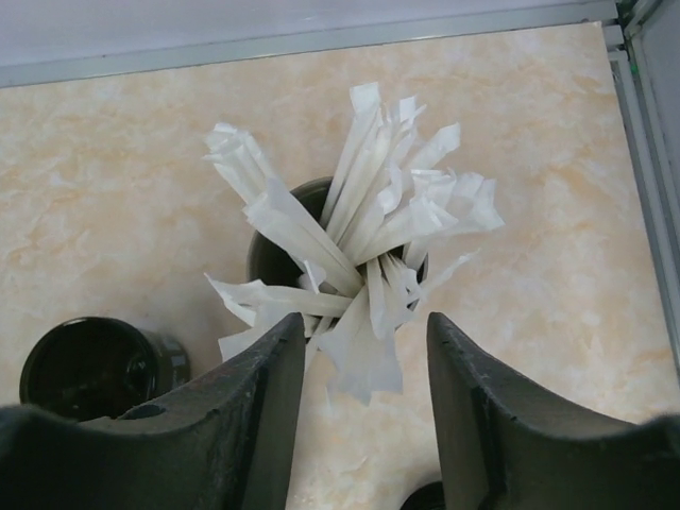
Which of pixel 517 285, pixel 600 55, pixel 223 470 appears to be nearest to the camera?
pixel 223 470

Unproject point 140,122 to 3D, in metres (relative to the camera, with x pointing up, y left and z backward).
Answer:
(0.131, 0.196, -0.471)

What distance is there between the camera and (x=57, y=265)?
1.484ft

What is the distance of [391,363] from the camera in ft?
0.63

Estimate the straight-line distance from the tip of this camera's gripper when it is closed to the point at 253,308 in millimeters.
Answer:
65

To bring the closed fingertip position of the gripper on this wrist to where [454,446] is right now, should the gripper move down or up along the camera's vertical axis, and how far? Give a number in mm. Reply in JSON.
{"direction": "down", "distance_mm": 21}

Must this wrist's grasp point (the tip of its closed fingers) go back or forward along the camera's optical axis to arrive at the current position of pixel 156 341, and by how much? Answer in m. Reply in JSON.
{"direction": "forward", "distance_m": 0.209}

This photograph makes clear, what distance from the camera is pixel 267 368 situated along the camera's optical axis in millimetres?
98

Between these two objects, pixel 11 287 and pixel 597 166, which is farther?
pixel 11 287

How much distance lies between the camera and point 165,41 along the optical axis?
0.48 m

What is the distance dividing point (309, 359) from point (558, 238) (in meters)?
0.25

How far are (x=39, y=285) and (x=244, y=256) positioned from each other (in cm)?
19.4

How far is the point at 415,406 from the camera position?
39.9 cm

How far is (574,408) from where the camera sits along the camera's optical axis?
0.245 ft

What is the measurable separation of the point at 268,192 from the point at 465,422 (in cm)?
13.0

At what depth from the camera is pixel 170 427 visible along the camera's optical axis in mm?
63

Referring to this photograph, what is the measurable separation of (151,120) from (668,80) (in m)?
0.52

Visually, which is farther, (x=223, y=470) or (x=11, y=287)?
(x=11, y=287)

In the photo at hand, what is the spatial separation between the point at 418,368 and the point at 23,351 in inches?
14.17

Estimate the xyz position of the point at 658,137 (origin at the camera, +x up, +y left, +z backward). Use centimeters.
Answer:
(12.0, -32.4, -43.9)

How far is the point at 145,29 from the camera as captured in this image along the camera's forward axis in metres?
0.47

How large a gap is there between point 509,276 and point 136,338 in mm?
311

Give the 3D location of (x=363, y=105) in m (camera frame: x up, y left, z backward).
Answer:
(0.066, -0.011, -0.204)

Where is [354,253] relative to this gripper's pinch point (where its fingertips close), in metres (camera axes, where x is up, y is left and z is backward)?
(0.022, 0.001, -0.079)

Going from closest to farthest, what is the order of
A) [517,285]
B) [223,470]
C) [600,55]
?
[223,470], [517,285], [600,55]

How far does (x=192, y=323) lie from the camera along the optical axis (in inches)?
16.95

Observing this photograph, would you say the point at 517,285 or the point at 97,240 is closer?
the point at 517,285
